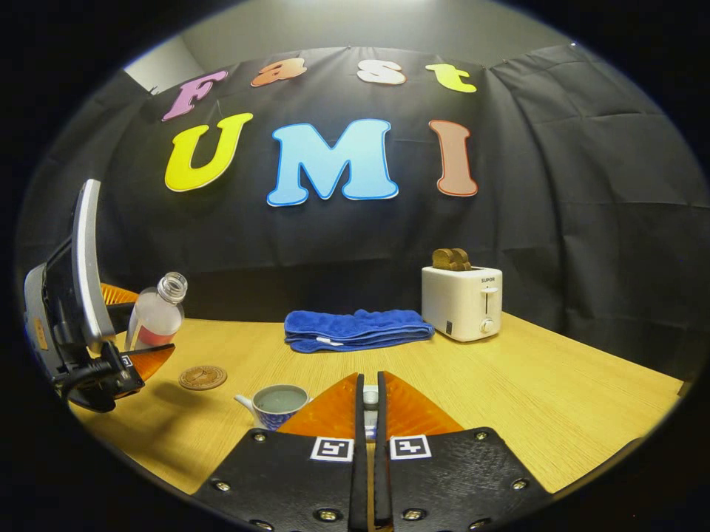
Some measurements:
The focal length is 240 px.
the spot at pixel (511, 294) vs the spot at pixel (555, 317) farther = spot at pixel (511, 294)
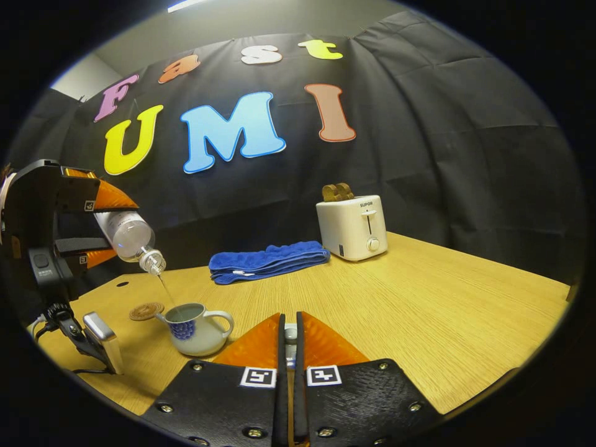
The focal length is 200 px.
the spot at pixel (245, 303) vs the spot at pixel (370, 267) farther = spot at pixel (370, 267)
